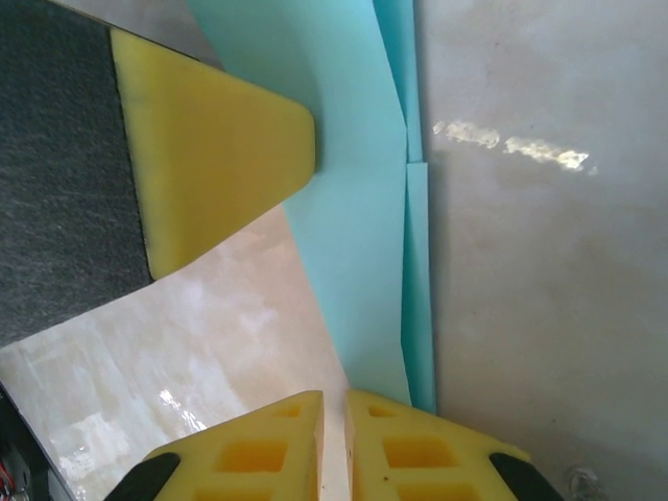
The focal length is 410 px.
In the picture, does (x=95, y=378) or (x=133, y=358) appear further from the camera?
(x=95, y=378)

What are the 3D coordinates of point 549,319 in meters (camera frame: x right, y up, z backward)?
(0.035, -0.011, -0.066)

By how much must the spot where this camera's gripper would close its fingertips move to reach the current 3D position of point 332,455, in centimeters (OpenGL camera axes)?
(-0.1, -1.4, -0.7)

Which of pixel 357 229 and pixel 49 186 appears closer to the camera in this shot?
pixel 49 186

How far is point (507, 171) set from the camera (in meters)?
0.066

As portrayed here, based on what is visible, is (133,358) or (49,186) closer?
(49,186)

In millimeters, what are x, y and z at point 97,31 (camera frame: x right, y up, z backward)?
(-26, 25, -45)

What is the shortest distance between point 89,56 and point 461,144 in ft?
0.180

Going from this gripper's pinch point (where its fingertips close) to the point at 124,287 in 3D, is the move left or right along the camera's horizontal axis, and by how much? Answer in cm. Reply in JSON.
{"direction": "left", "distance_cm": 2.9}

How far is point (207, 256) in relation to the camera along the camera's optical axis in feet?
0.389

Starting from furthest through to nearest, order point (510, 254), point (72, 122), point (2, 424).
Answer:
point (2, 424) > point (510, 254) > point (72, 122)

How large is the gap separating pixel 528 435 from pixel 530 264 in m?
0.030

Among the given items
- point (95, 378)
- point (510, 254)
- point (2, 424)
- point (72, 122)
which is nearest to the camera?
point (72, 122)

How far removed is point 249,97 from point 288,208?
0.033 meters

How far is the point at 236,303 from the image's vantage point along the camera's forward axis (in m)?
0.114

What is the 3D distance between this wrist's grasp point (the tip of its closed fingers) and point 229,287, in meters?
0.045

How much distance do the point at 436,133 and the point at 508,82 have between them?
1.4cm

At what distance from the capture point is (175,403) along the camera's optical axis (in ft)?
0.472

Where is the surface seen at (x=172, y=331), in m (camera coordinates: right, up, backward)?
(-0.054, -0.026, -0.137)

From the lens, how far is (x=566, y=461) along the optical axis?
68 millimetres

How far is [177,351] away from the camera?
0.137 metres

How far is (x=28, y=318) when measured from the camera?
0.170ft

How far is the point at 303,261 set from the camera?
9.4cm

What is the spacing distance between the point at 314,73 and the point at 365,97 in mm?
14

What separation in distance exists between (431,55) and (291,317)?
65mm

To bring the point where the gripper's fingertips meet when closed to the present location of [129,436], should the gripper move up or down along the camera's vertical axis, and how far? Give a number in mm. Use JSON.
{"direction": "down", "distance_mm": 42}

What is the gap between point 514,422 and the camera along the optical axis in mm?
72
